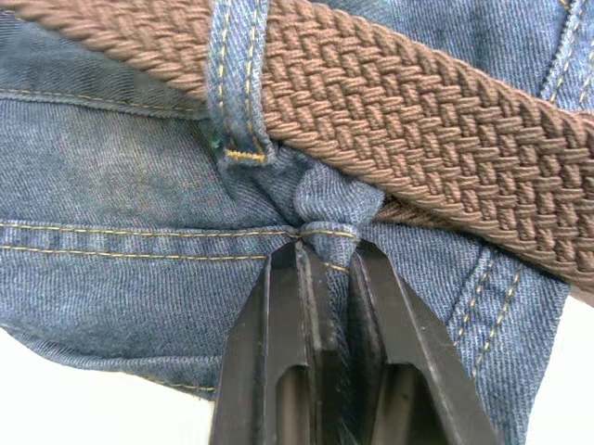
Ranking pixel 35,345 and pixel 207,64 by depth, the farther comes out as pixel 35,345.
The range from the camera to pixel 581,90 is 8.7 centimetres.
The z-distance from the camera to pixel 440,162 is 8.3 centimetres.
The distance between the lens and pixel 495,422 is 8.1 centimetres.
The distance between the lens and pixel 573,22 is 9.0 centimetres.
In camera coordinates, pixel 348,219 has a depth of 8.5 centimetres.
